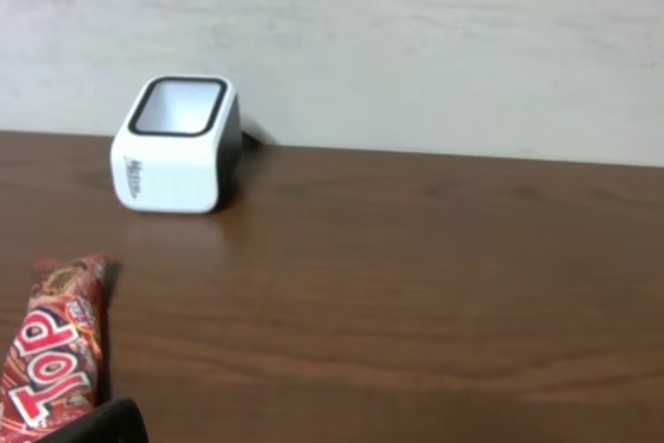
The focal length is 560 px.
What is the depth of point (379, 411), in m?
0.30
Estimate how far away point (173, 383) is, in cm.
31.4
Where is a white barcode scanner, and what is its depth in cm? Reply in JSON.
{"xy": [177, 134], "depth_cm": 46.3}
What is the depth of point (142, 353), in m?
0.33
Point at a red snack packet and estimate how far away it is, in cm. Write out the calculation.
Pixel: (55, 354)
Opposite edges: (9, 353), (97, 372)
Size in the image = √((97 - 9)² + (372 - 353)²) = 90 px
Actual size ≈ 4.9 cm
Distance from the camera = focal length × actual size / size in the image = 560 × 4.9 / 90 = 30.5 cm
